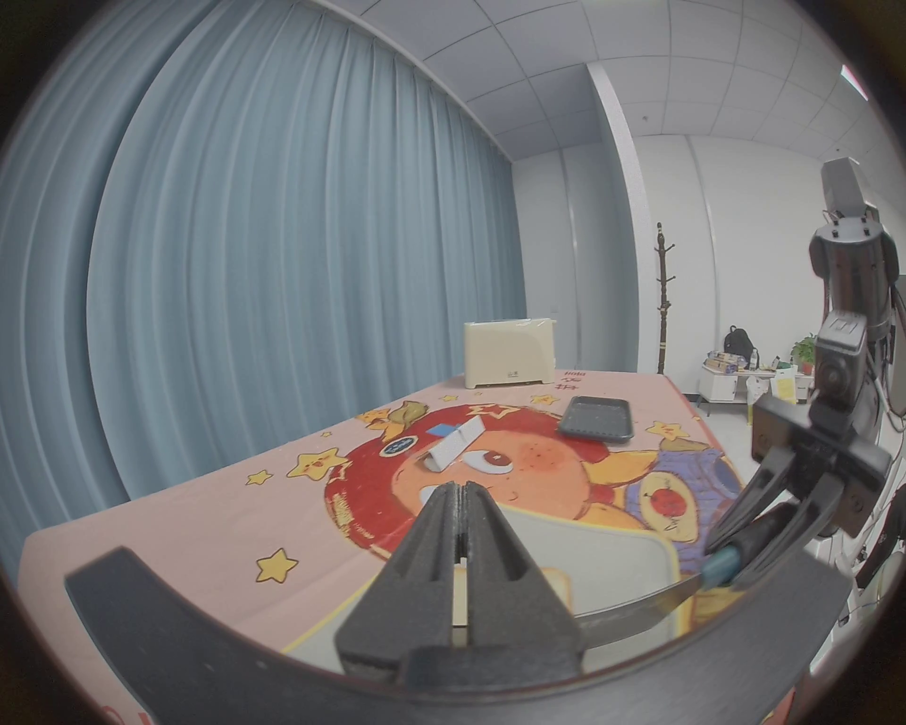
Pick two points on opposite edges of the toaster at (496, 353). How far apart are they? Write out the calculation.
Physical size ≈ 22.2 cm
Endpoints: (464, 356), (554, 349)
Size in pixels = √((554 − 464)² + (356 − 349)²) = 90 px
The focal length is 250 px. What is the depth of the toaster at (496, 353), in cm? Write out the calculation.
Depth = focal length × physical size / size in pixels = 250 × 22.2 / 90 = 61.7 cm
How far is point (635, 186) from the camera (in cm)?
110.1
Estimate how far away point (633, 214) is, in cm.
115.5
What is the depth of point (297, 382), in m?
0.783
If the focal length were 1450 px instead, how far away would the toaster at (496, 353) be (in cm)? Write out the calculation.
Depth = focal length × physical size / size in pixels = 1450 × 22.2 / 90 = 357.7 cm
